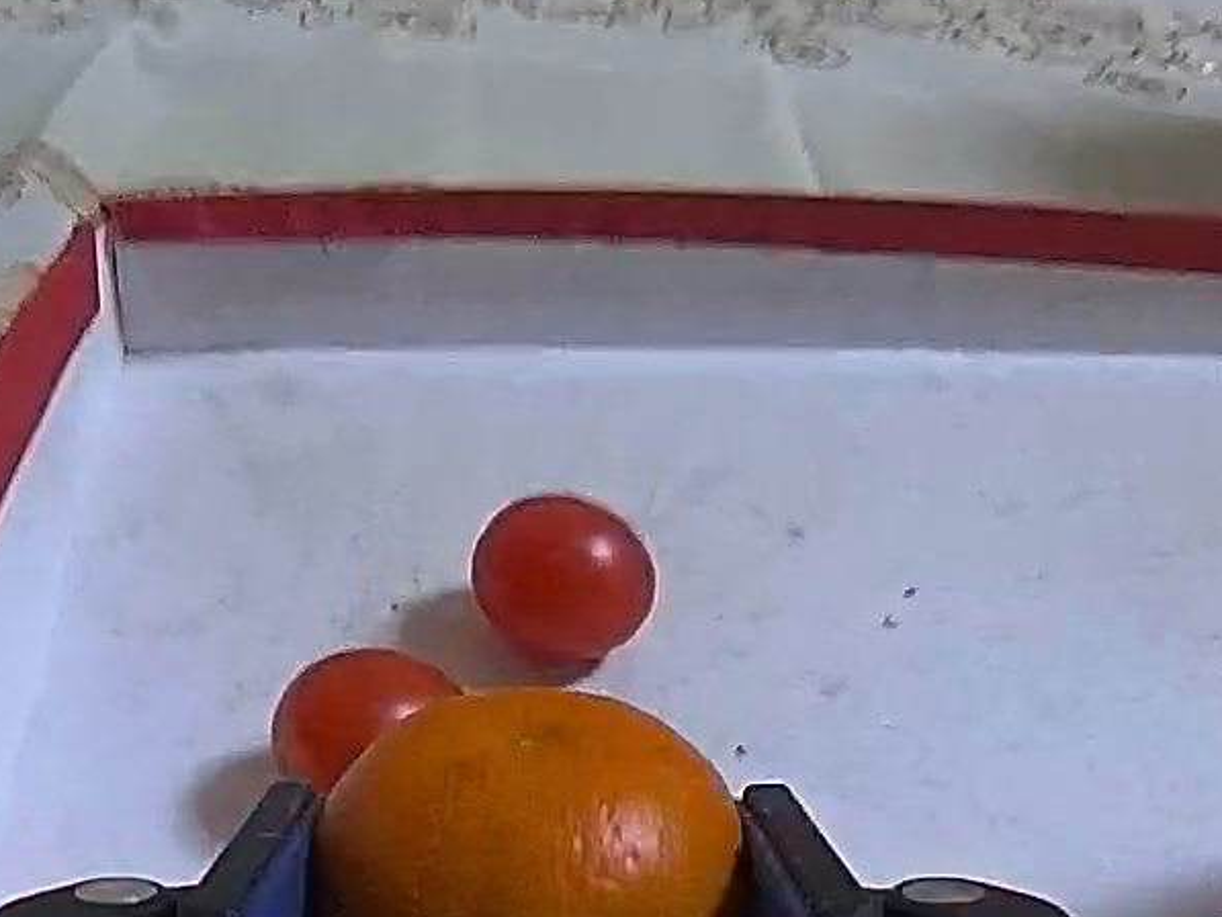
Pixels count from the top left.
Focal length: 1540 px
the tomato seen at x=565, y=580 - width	0.027 metres.
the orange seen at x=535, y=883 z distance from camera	0.126 metres.
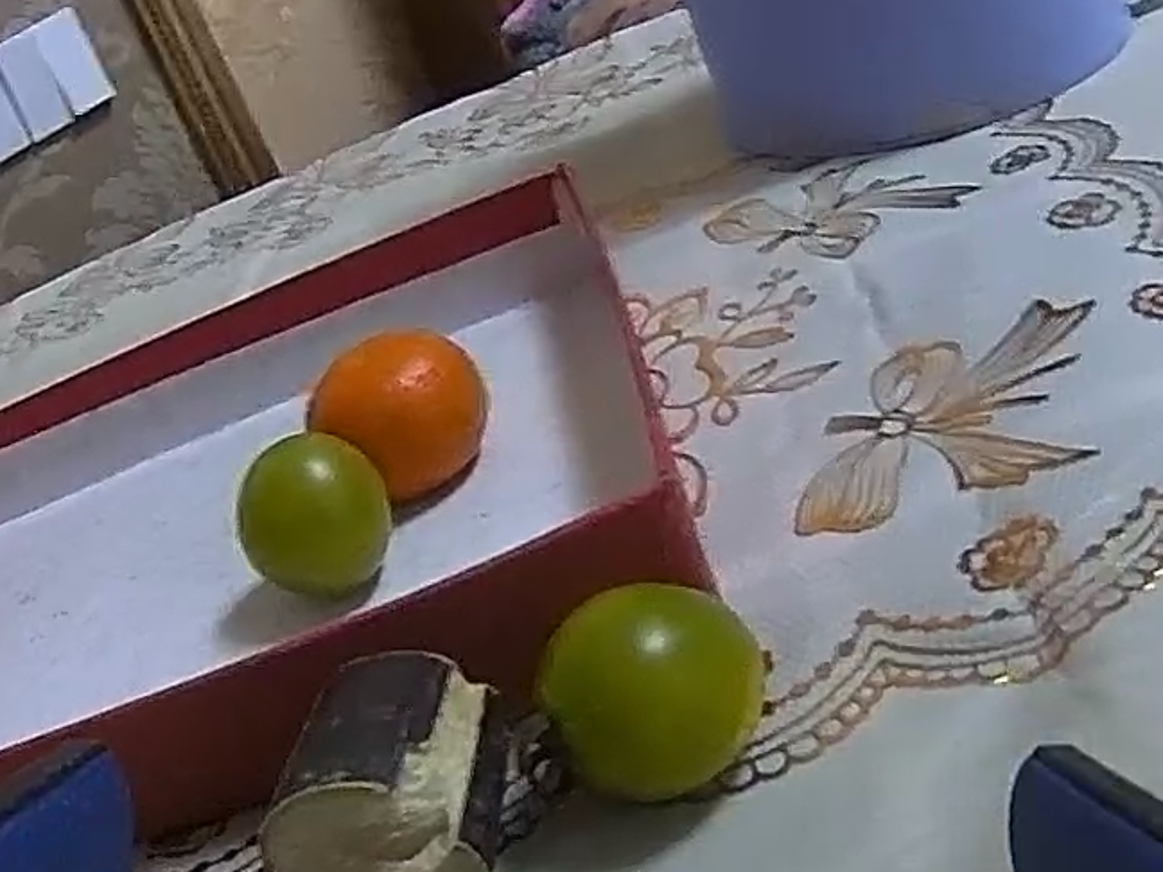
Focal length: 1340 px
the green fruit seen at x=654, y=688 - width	0.033 metres.
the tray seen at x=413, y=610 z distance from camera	0.217 metres.
